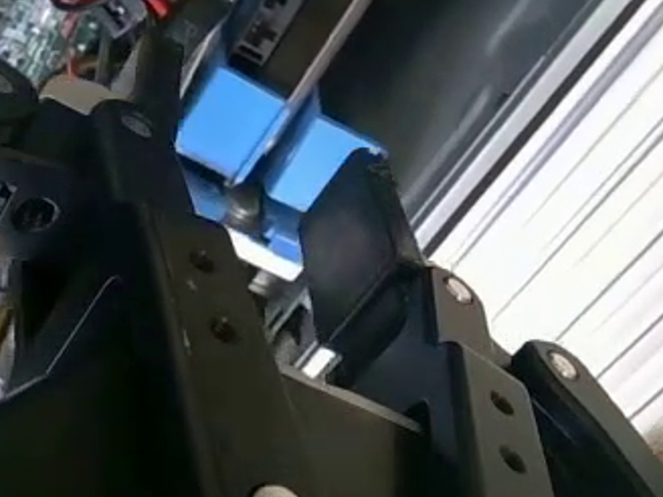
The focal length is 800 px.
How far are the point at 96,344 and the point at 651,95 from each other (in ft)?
1.132

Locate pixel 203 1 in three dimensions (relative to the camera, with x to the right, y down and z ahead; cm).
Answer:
(-2.4, -4.7, 14.7)

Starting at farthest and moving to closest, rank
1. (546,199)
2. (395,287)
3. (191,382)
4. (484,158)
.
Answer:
(546,199) > (484,158) > (395,287) > (191,382)

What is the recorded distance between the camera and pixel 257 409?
76mm

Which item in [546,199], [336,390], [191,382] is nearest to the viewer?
[191,382]

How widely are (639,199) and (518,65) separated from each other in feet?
0.772

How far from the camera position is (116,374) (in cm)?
8.0

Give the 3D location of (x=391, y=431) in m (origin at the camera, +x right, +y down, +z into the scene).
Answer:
(0.006, 0.021, 0.096)

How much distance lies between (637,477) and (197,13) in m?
0.105

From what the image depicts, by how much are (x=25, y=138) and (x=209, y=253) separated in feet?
0.118

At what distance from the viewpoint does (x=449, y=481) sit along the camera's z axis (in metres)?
0.089

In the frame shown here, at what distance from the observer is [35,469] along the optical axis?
6.7 centimetres

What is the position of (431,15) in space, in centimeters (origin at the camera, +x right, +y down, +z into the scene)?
(3.2, -7.4, 25.4)

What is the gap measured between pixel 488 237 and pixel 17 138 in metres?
0.336

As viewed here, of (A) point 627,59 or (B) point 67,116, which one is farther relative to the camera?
(A) point 627,59

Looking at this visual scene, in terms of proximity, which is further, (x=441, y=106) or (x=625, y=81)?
(x=625, y=81)

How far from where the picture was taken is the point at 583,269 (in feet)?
1.429

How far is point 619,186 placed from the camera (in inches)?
15.95

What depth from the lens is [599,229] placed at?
420 millimetres

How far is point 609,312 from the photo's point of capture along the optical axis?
0.456 m

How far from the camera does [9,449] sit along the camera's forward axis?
0.220 ft

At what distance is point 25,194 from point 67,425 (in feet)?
0.134

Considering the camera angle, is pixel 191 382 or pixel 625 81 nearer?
pixel 191 382
